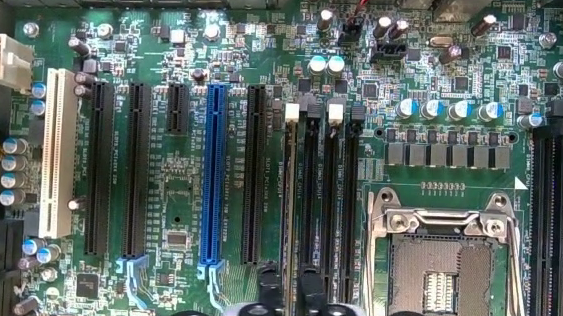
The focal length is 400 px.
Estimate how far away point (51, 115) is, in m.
0.196
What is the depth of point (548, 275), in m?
0.191
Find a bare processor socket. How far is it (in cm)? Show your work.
Pixel: (439, 281)
Edge pixels: (364, 266), (520, 271)
Span in pixels = √((520 - 364)² + (271 - 266)²) = 156 px
True span ≈ 7.5 cm
Depth = focal length · true span / span in pixels = 400 · 7.5 / 156 = 19.2 cm
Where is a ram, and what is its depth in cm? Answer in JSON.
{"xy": [289, 194], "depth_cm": 20.1}
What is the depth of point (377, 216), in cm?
19.8
